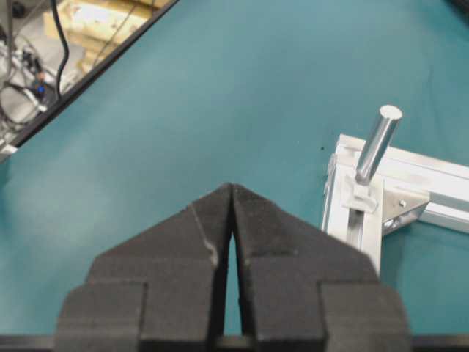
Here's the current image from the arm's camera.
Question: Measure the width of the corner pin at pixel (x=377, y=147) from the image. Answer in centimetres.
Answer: 1.1 centimetres.

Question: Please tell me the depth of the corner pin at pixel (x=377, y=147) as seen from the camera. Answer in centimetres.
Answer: 25.4 centimetres.

